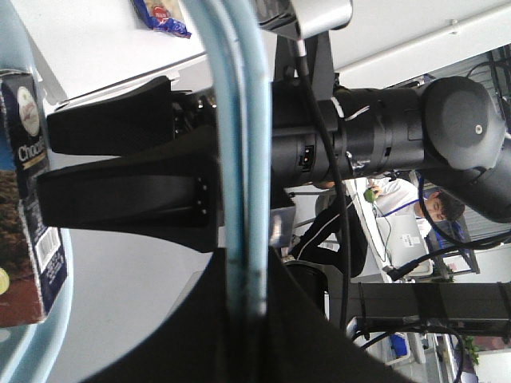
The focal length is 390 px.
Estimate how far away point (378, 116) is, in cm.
24.8
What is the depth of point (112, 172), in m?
0.172
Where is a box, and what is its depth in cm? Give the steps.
Position in the image: (33, 259)
Edges: (33, 82), (33, 322)
Apparent size = 322 − 82 = 240 px
Real size ≈ 12.6 cm
Distance from the camera = focal length × real size ÷ apparent size = 390 × 12.6 ÷ 240 = 20.5 cm
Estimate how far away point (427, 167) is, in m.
0.266
